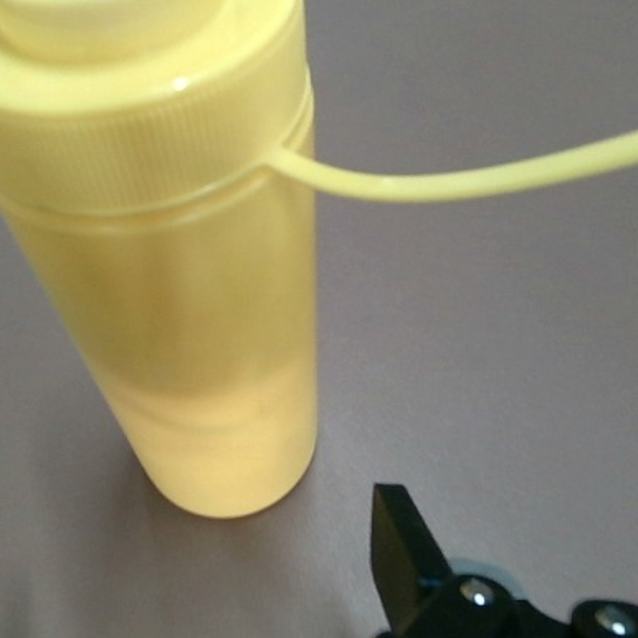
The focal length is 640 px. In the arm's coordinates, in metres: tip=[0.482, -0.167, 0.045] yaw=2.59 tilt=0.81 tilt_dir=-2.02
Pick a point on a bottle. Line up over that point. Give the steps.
Bottle: at (154, 245)
Spot straight below the gripper: (217, 553)
Error right in the picture ≈ 0.008 m, after correcting for the viewing angle (in raw pixels, the point is left of the landing spot)
Error up in the picture ≈ 0.011 m
Picture right, in the arm's axes = (cos(yaw), sin(yaw)) = (cos(2.59), sin(2.59)) = (-0.852, 0.524)
Picture up, in the arm's axes = (-sin(yaw), cos(yaw)) = (-0.524, -0.852)
Move = error right * picture right + error up * picture up = 0.008 * (-0.852, 0.524) + 0.011 * (-0.524, -0.852) = (-0.013, -0.005) m
New position = tip + move = (0.482, -0.167) + (-0.013, -0.005) = (0.469, -0.172) m
Distance to move = sqrt((-0.013)^2 + (-0.005)^2) = 0.014 m
Lined up already (within 0.02 m)? 0.014 < 0.02, so yes
